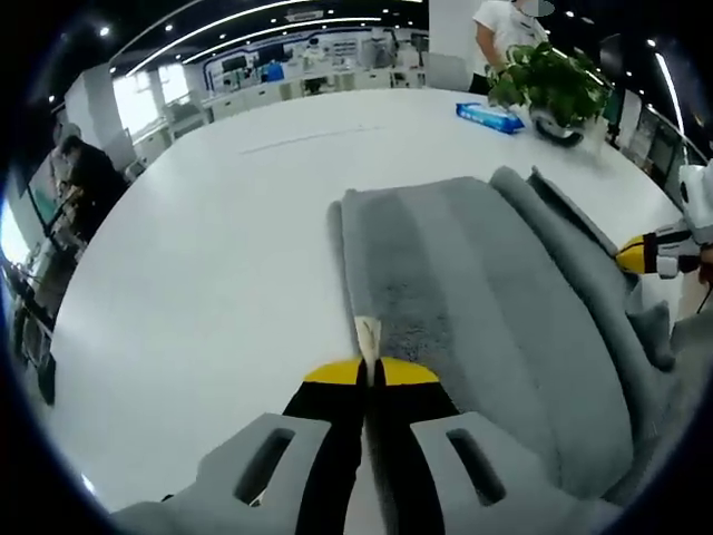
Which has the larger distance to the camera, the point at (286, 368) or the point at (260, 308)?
The point at (260, 308)
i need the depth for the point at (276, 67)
About 203.2 cm
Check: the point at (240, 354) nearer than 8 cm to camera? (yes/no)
No
